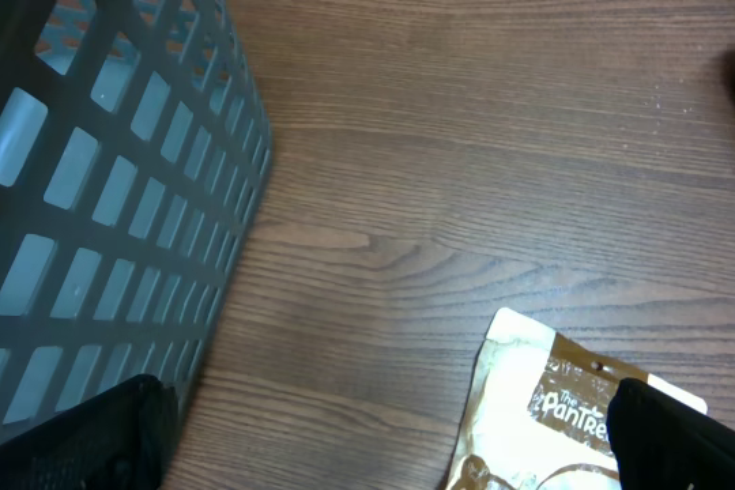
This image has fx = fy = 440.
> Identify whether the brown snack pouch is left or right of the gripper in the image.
Should be right.
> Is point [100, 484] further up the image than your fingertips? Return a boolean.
False.
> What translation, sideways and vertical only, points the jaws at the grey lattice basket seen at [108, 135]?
Translate 10.1 centimetres to the left and 3.7 centimetres up.
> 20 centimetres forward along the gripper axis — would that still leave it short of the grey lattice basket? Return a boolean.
False
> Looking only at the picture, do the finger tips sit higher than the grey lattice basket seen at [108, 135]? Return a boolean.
False.
